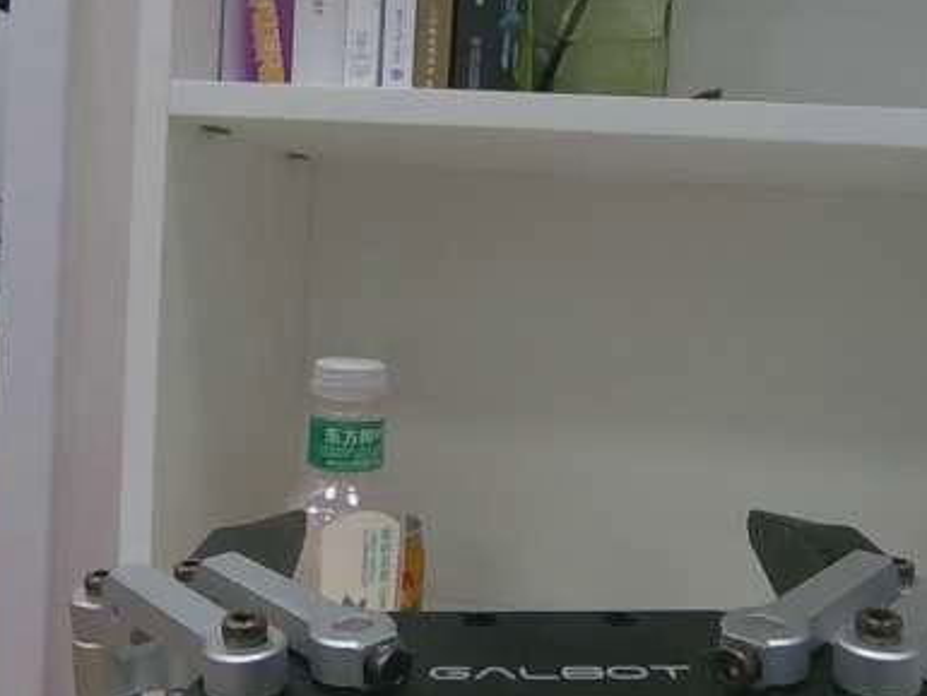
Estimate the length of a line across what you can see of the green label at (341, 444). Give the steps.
Actual span ~ 3.8 cm
Edges: (309, 444), (381, 444)
Span in pixels = 381 - 309 = 72 px
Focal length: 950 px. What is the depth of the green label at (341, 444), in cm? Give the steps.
Depth = focal length * actual span / span in pixels = 950 * 3.8 / 72 = 50.1 cm
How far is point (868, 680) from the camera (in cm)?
12.5
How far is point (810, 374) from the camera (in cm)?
67.9
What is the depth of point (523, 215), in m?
0.702
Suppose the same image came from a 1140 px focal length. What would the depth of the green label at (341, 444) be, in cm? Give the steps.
Depth = focal length * actual span / span in pixels = 1140 * 3.8 / 72 = 60.2 cm
